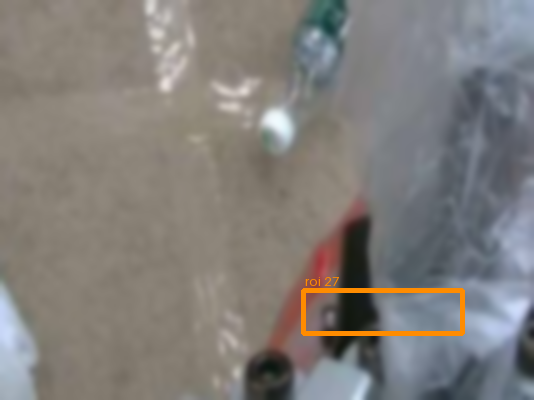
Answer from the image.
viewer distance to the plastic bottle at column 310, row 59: 546 mm
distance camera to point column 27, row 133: 510 mm
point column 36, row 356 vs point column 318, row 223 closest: point column 36, row 356
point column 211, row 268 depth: 502 mm
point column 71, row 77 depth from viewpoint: 536 mm
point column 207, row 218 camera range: 516 mm
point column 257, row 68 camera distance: 583 mm
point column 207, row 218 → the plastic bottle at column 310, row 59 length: 151 mm
